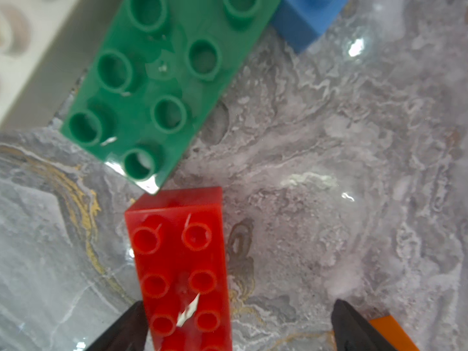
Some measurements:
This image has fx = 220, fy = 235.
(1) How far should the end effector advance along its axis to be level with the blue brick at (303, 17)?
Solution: about 0.007m
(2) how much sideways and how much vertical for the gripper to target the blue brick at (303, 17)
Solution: right: 0.016m, up: 0.100m
